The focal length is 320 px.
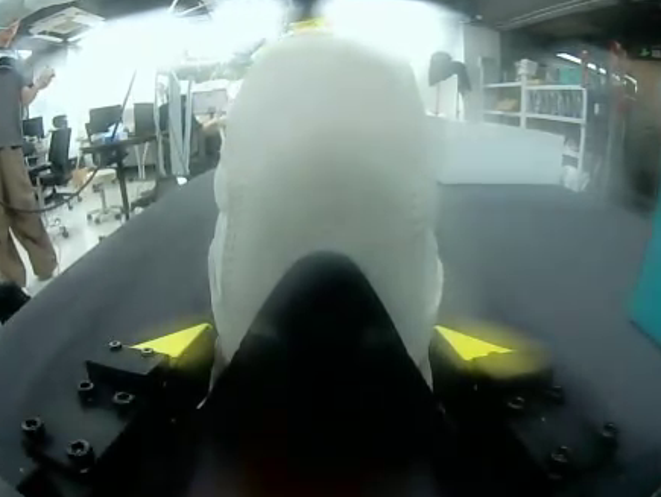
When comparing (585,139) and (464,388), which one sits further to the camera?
(585,139)

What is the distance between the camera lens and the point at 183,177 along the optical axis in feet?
6.914

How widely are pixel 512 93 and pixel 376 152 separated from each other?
15.683 feet

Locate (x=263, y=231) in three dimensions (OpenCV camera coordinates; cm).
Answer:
(-1.8, -0.4, 8.4)

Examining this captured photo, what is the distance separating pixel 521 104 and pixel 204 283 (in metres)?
4.555

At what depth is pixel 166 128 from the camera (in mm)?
1865

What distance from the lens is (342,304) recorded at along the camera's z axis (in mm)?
81

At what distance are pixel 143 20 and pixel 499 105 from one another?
17.862 ft

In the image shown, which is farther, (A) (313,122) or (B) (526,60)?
(B) (526,60)

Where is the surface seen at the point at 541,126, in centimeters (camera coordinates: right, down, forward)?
(261.6, -142.3, 311.0)

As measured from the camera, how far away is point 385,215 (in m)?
0.084

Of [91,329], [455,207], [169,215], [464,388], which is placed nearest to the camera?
[464,388]

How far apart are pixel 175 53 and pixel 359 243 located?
212.0 cm

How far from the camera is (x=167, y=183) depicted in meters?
1.960

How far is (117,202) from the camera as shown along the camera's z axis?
2677mm

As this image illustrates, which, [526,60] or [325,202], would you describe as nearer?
[325,202]

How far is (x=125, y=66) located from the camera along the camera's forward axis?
11.231ft

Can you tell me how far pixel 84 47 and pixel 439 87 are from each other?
566.9 centimetres

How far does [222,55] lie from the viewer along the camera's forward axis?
1.553 m

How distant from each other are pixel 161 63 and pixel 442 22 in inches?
160.59

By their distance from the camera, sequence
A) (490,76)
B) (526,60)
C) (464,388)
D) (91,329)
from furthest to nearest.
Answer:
(490,76), (526,60), (91,329), (464,388)

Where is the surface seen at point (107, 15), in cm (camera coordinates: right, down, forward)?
(-341.3, -341.6, 298.3)

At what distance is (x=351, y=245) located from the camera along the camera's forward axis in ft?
0.276
